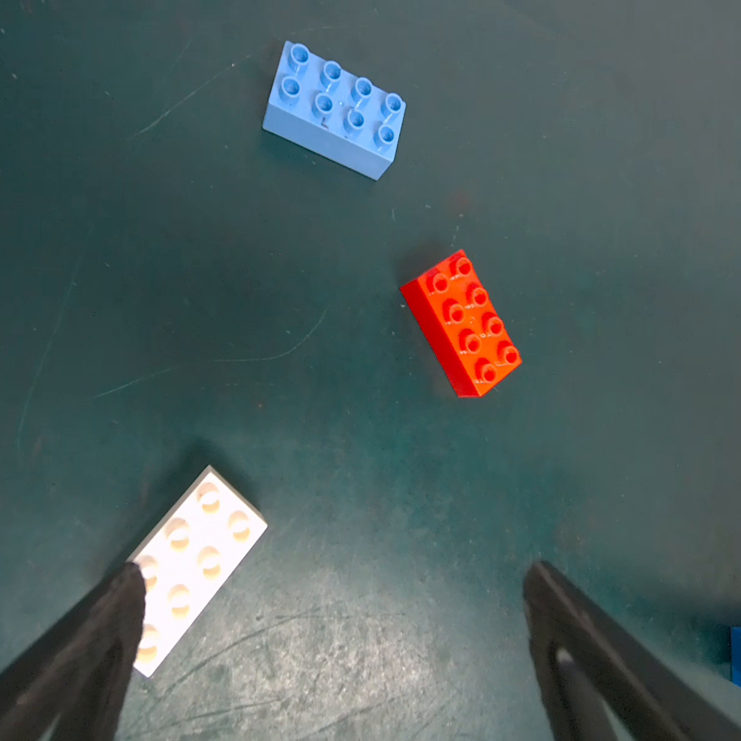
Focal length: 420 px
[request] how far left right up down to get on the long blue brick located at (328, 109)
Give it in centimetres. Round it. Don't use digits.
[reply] Zero centimetres to the left, then ten centimetres up
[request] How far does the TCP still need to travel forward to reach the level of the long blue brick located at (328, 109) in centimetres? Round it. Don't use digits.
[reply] Sixteen centimetres
